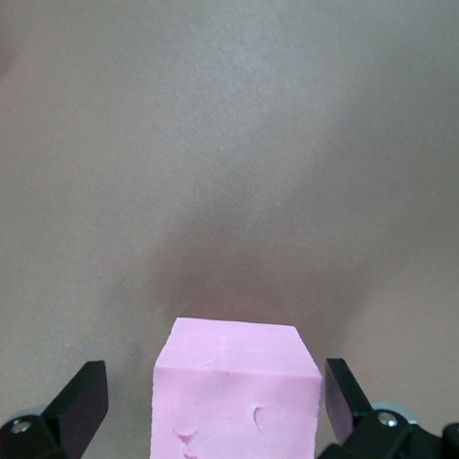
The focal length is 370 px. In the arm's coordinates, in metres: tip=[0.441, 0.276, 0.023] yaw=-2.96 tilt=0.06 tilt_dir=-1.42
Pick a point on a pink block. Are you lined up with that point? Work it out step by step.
Pink block: at (236, 392)
Spot straight below the gripper: (215, 365)
Error right in the picture ≈ 0.009 m
Error up in the picture ≈ 0.003 m
Picture right, in the arm's axes = (cos(yaw), sin(yaw)) = (cos(-2.96), sin(-2.96)) = (-0.984, -0.181)
Picture up, in the arm's axes = (-sin(yaw), cos(yaw)) = (0.181, -0.984)
Move = error right × picture right + error up × picture up = 0.009 × (-0.984, -0.181) + 0.003 × (0.181, -0.984) = (-0.008, -0.005) m
Goal = tip + move = (0.441, 0.276) + (-0.008, -0.005) = (0.433, 0.271) m
Length of the move = √((-0.008)² + (-0.005)²) = 0.009 m
Lined up (within 0.02 m)? 0.009 < 0.02, so yes
